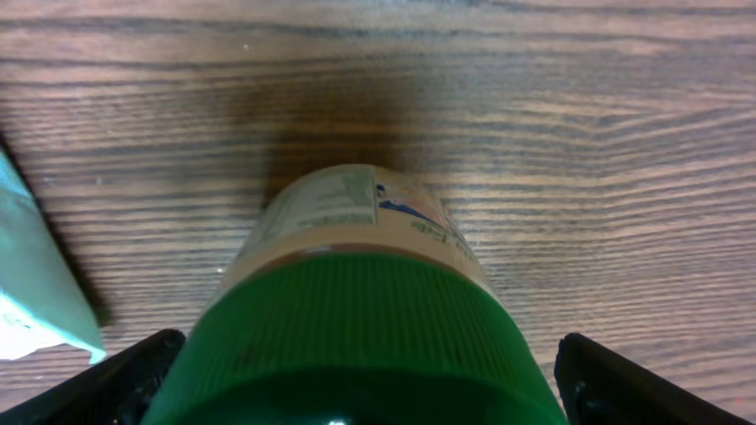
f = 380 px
Seen from the hand camera, aiming at the green ribbed lid calls for a shift up.
Relative to my fingers, the teal packet is on my left.
